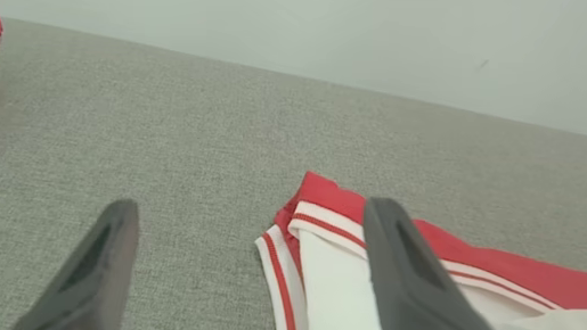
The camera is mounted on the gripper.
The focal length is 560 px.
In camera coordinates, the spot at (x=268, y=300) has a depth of 23.3 centimeters.
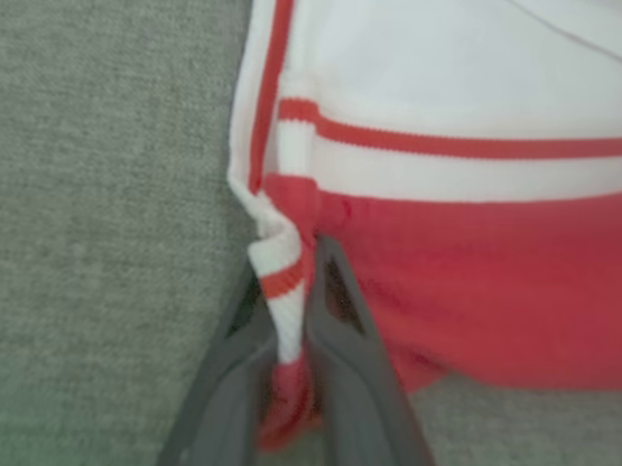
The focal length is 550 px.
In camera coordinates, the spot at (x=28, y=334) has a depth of 8.7 centimeters.
